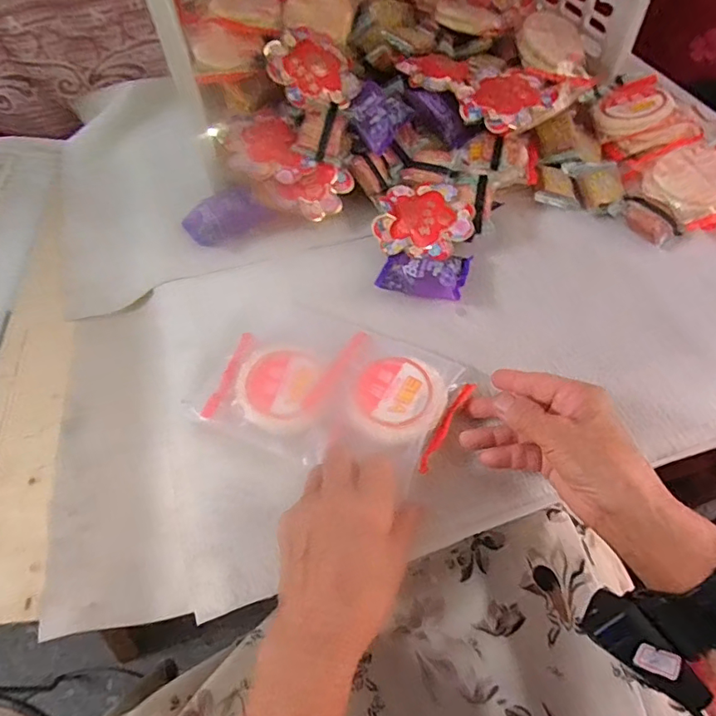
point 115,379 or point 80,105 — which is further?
point 80,105

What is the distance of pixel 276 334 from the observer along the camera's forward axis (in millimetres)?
437

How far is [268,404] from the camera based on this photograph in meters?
0.397

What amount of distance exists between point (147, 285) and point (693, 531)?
1.603 feet

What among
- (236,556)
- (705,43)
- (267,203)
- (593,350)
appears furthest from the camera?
(705,43)

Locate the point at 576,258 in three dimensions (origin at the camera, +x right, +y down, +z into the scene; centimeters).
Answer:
(21.8, -9.9, 49.8)

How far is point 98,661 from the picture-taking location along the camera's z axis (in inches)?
27.61

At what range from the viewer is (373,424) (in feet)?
1.231

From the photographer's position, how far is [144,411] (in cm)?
43.2

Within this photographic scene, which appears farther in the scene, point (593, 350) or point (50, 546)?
point (593, 350)

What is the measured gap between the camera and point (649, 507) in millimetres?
284

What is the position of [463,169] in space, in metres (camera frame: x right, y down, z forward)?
(0.109, -0.196, 0.516)

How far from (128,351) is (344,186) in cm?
27.0

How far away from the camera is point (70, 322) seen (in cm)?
49.2

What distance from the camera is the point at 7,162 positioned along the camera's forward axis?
1.977 feet

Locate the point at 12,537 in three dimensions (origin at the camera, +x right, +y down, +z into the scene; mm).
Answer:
(-270, 140, 390)

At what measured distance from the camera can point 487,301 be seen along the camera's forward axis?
1.544 ft

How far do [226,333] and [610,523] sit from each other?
13.06 inches

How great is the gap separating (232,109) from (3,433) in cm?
39.2

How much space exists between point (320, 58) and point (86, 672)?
2.808 ft

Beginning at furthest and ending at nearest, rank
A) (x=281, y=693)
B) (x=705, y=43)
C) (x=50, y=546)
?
(x=705, y=43)
(x=50, y=546)
(x=281, y=693)

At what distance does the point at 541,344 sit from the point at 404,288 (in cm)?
13.2

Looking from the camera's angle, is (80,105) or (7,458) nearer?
(7,458)
